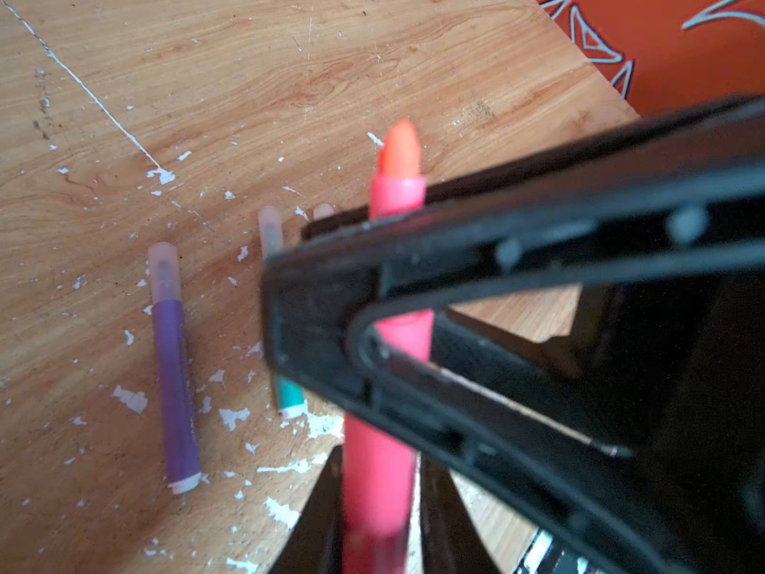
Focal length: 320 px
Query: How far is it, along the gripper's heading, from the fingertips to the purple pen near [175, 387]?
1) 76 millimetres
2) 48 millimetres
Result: 1)
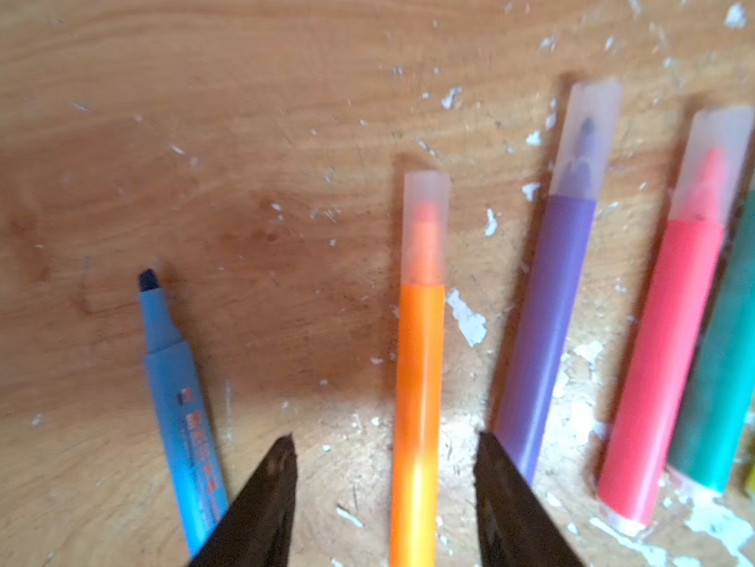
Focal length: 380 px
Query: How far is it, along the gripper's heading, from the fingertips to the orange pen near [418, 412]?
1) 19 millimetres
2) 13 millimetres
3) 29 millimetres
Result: 3)
